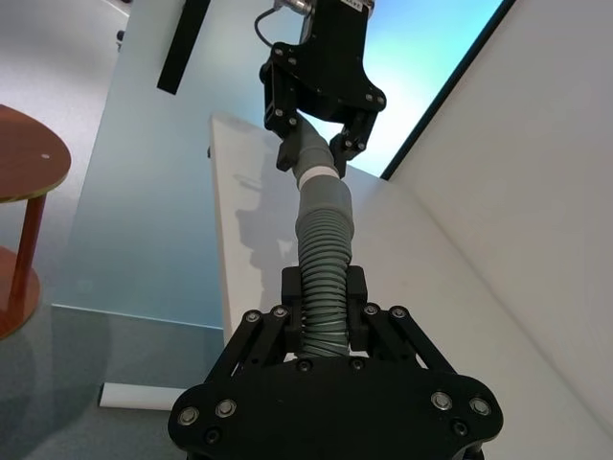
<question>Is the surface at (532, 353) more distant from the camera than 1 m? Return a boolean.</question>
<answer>False</answer>
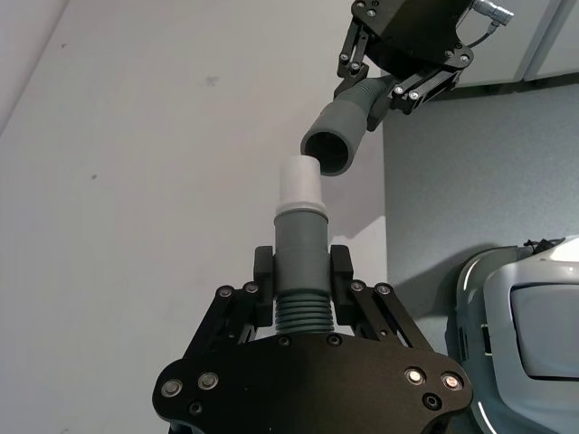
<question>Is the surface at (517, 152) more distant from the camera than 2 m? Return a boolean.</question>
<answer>False</answer>
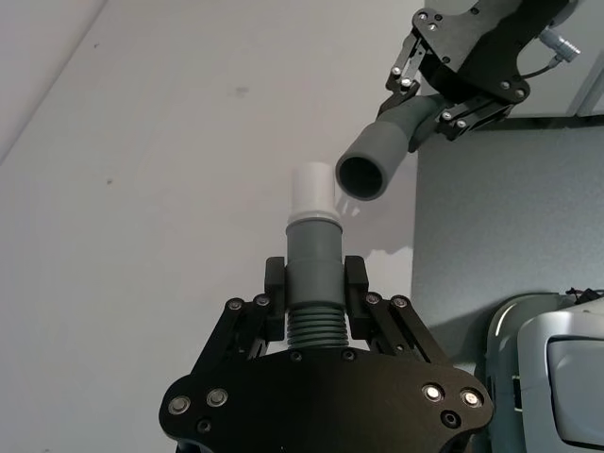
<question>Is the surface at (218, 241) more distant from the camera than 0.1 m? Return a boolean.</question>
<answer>True</answer>
